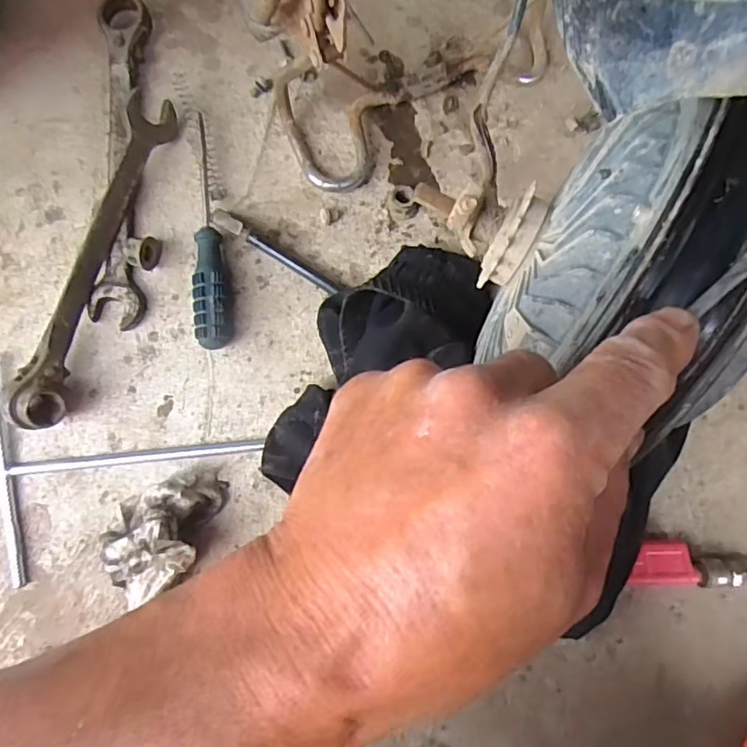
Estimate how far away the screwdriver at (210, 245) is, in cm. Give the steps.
Edges: (201, 113), (211, 350)
Actual span across the line of sight ≈ 19.5 cm
Span in pixels = sqrt((211 - 201)^2 + (350 - 113)^2) = 237 px
Focal length ≈ 560 px
Depth = focal length * actual span / span in pixels = 560 * 19.5 / 237 = 46.1 cm
